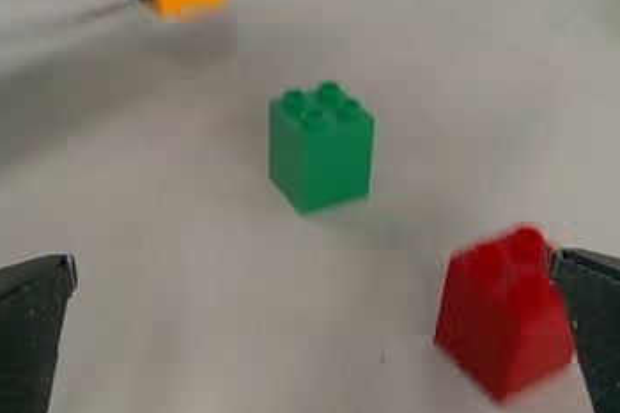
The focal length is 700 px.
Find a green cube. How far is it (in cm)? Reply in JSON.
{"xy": [323, 132], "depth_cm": 26.7}
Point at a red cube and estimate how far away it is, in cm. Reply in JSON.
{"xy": [503, 327], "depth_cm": 19.8}
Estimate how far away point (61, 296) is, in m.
0.097
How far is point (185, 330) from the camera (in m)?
0.232
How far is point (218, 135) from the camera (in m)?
0.332
